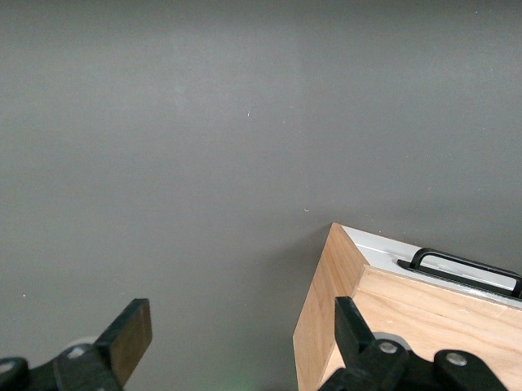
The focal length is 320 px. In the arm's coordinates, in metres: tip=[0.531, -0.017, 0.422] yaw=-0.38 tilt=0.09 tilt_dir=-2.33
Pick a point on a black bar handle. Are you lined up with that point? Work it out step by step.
Black bar handle: at (425, 252)
Going straight down, the gripper lands at: (265, 193)
Gap right in the picture ≈ 0.226 m
Gap up in the picture ≈ -0.062 m
Picture right, in the arm's axes = (cos(yaw), sin(yaw)) = (cos(-0.38), sin(-0.38)) = (0.929, -0.371)
Picture up, in the arm's axes = (-sin(yaw), cos(yaw)) = (0.371, 0.929)
Move = gap right × picture right + gap up × picture up = 0.226 × (0.929, -0.371) + (-0.062) × (0.371, 0.929) = (0.187, -0.141) m
Goal = tip + move = (0.531, -0.017) + (0.187, -0.141) = (0.718, -0.158) m
Length of the move = √(0.187² + (-0.141)²) = 0.234 m
Lined up (within 0.02 m)? 0.234 ≥ 0.02, so no
